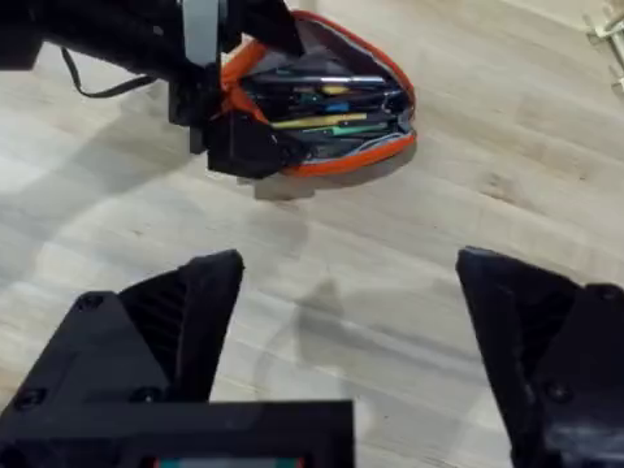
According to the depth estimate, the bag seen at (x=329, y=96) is 482 mm from the camera.
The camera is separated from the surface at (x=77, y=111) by 526 mm.
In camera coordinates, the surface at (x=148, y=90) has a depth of 528 mm.
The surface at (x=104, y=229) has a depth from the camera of 513 mm.
